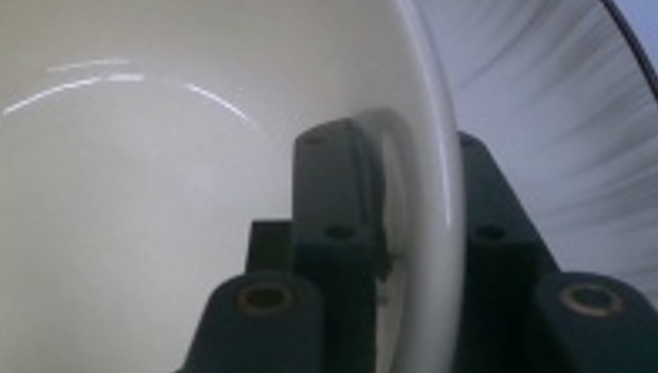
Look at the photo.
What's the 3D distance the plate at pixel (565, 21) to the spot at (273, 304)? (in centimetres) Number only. 8.9
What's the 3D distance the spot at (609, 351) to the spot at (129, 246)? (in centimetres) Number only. 9.2
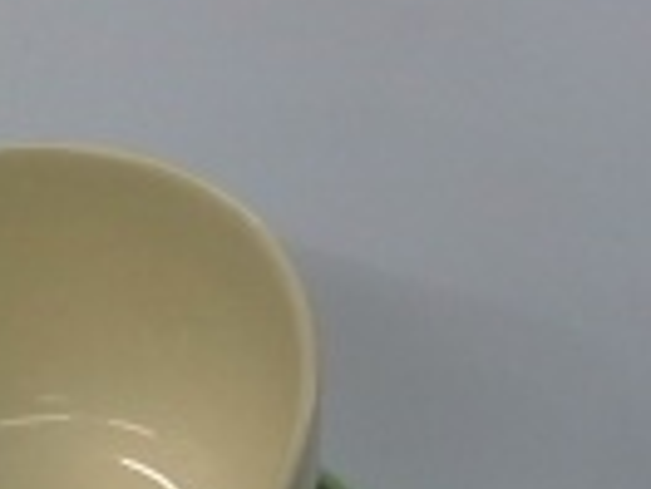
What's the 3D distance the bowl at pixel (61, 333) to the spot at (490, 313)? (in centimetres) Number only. 9.1
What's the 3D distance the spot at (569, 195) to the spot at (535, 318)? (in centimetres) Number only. 4.1
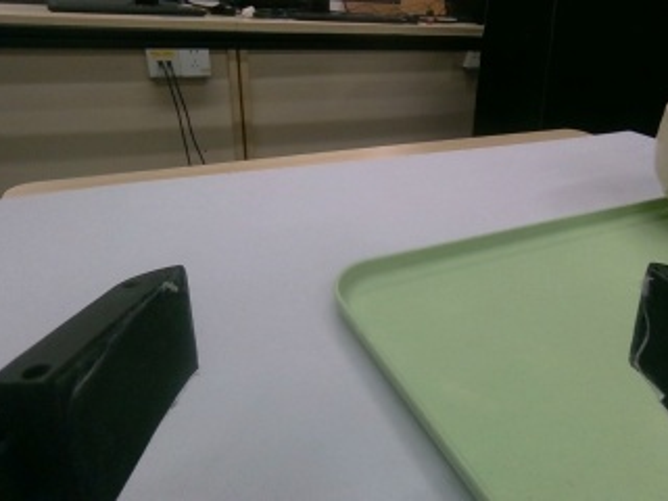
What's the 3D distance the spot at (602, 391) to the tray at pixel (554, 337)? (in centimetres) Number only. 4.0
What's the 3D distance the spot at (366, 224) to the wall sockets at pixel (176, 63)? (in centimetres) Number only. 122.9
